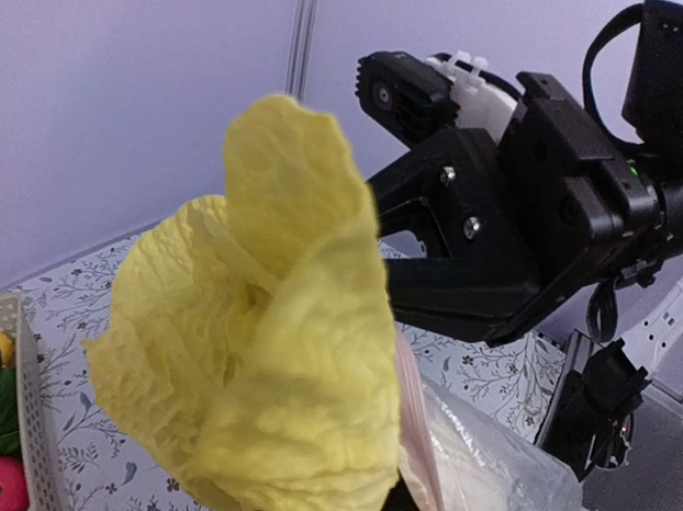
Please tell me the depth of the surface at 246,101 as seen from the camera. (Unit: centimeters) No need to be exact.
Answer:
71 cm
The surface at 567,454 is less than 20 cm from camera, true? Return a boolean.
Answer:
false
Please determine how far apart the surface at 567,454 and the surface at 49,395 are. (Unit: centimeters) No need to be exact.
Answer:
65 cm
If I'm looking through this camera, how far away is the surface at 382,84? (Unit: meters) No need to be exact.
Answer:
0.16 m
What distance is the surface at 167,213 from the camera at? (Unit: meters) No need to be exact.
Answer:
0.69 m
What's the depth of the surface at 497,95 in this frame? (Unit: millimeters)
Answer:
139 mm
